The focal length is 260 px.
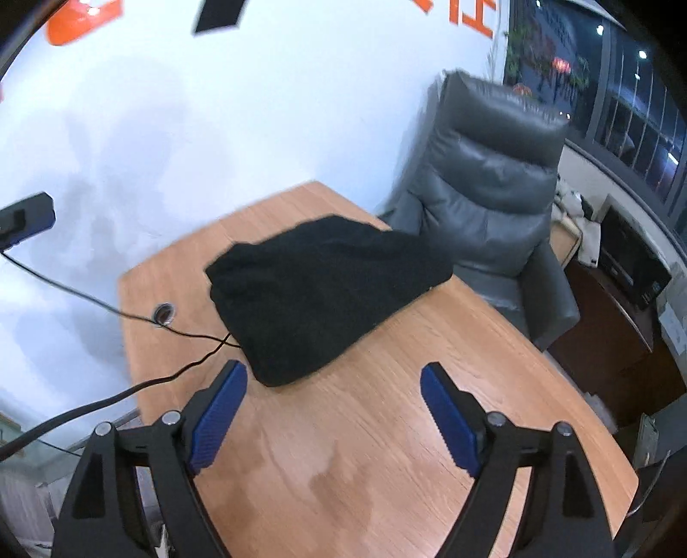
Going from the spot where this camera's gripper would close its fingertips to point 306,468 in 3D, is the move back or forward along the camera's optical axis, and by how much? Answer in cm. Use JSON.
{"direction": "forward", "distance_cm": 19.3}

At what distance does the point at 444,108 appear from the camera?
71.2 cm

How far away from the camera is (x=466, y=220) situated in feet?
2.953

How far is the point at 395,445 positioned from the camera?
34.0 cm

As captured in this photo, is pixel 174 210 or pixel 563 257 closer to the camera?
pixel 174 210

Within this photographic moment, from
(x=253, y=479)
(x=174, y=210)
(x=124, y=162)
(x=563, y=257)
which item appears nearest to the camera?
(x=253, y=479)

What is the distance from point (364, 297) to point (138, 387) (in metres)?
0.473

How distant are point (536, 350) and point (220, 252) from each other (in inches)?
29.40

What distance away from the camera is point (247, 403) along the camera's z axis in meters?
0.384

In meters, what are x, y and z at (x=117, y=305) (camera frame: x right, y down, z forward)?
(-0.679, 0.037, 0.623)

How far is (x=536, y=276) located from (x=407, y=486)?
2.751 feet

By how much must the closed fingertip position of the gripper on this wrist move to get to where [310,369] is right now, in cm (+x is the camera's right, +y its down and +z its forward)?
(-4.0, 8.3, 27.8)

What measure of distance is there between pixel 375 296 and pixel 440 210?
2.046 ft

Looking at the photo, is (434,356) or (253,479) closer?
(253,479)

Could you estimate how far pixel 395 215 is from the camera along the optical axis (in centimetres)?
90.9

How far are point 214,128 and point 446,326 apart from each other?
692 millimetres

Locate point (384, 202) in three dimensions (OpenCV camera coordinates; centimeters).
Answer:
(21.9, -40.6, 113.5)

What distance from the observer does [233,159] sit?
24.21 inches

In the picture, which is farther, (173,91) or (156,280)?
(156,280)

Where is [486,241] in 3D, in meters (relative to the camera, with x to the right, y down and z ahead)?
(0.578, -0.199, 0.896)

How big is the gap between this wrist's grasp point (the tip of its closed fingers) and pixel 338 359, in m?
0.313

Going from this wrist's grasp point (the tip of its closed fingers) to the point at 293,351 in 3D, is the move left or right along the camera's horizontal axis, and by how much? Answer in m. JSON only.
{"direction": "left", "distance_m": 0.070}

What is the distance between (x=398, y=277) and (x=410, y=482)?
364 millimetres

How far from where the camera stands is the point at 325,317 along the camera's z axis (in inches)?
18.13

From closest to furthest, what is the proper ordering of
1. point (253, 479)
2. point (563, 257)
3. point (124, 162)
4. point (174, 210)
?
point (253, 479)
point (124, 162)
point (174, 210)
point (563, 257)

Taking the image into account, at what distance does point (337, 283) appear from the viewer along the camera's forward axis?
0.493 meters

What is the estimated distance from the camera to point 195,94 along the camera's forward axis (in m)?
0.420
